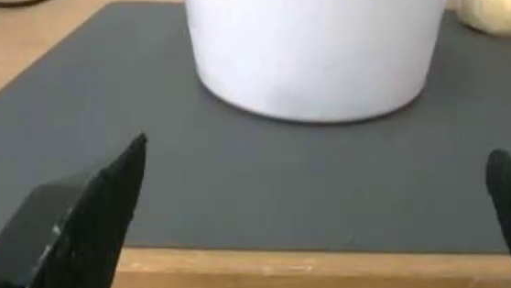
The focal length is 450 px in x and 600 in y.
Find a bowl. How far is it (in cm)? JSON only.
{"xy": [316, 12], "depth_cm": 25.8}
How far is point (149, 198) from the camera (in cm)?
23.3
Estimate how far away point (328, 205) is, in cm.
23.3
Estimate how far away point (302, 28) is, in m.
0.263
